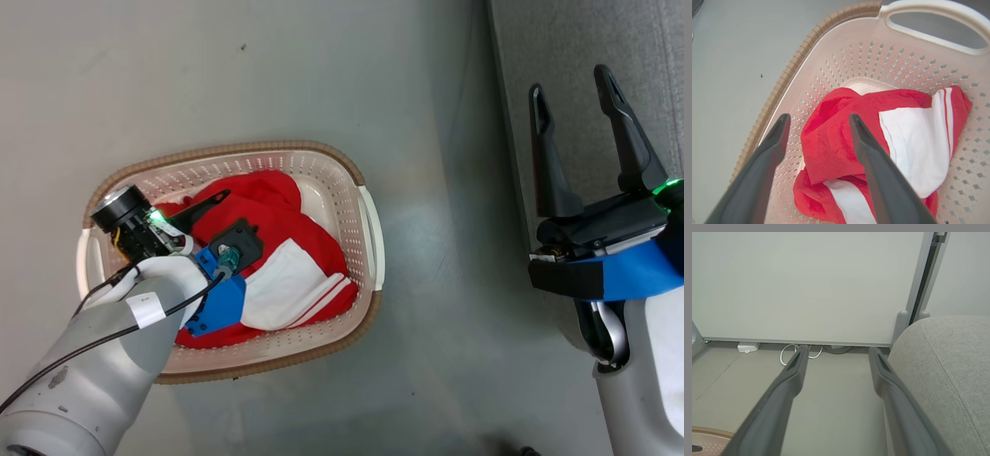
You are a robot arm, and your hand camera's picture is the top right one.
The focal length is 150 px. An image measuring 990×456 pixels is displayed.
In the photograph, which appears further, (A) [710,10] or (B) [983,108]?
(A) [710,10]

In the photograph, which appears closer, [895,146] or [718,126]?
[895,146]

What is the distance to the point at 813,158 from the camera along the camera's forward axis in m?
0.193

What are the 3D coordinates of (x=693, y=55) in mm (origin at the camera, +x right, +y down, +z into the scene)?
(-406, -156, 364)

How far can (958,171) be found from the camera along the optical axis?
0.185m

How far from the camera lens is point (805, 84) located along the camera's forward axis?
20.5 cm

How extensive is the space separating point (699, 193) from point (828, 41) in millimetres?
441

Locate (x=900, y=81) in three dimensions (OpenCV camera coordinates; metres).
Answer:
(0.098, -0.050, 0.260)

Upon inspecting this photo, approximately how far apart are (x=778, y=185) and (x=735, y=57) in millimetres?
329

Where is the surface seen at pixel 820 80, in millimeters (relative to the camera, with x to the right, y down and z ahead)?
(-31, -49, 234)

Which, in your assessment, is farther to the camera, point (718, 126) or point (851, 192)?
point (718, 126)

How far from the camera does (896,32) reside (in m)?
0.178

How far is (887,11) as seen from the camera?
15.8 cm

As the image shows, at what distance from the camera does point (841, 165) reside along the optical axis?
182 millimetres

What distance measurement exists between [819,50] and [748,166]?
0.533ft

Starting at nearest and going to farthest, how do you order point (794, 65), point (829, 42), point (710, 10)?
point (794, 65)
point (829, 42)
point (710, 10)

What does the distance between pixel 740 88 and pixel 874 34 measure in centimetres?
32.0

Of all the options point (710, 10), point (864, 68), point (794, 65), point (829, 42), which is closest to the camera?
point (794, 65)

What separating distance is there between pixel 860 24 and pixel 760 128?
16.7 cm

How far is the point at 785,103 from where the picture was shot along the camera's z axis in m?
0.187

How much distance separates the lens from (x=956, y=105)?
186 millimetres

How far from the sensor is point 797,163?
0.890ft

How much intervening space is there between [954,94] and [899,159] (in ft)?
0.331
